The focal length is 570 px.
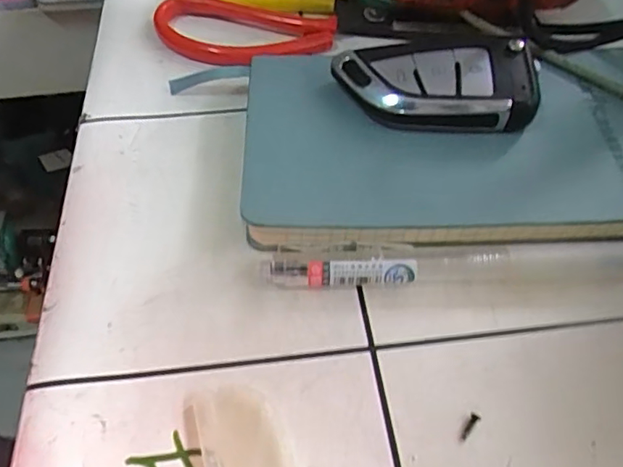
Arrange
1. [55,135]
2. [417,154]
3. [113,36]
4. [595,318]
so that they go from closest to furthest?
[595,318] < [417,154] < [113,36] < [55,135]

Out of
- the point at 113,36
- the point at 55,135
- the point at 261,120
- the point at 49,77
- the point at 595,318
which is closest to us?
the point at 595,318

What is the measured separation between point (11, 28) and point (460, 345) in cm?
58.2

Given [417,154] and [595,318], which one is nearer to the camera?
[595,318]

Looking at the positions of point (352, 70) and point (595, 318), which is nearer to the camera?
point (595, 318)

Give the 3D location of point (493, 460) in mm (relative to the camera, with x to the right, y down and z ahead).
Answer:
(49, 61, 155)

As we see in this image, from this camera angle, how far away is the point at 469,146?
21.0 centimetres

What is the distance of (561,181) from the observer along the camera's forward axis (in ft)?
0.660

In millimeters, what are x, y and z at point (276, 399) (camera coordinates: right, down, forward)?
(-10, 48, 166)

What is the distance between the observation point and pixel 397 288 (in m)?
0.186

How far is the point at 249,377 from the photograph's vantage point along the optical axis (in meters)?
0.170

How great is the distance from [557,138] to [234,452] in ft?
0.519

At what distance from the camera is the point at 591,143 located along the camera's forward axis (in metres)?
0.212

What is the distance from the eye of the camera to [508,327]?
0.181 metres

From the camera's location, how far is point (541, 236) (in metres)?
0.191

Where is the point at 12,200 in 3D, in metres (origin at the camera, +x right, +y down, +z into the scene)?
(-0.525, -0.058, 1.008)

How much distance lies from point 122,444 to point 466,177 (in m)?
0.139

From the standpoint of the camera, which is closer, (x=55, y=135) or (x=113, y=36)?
(x=113, y=36)

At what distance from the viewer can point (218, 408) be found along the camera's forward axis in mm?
164

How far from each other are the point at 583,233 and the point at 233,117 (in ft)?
0.474

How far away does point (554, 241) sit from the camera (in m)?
0.191

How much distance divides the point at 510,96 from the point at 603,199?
48 mm

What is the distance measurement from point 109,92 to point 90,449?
0.518 ft
